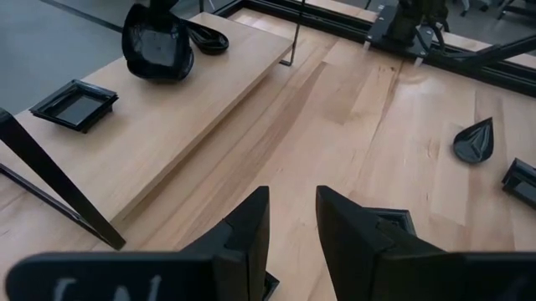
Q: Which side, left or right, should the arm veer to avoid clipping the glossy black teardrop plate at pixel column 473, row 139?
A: left
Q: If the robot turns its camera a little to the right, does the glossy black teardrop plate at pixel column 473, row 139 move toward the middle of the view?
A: yes
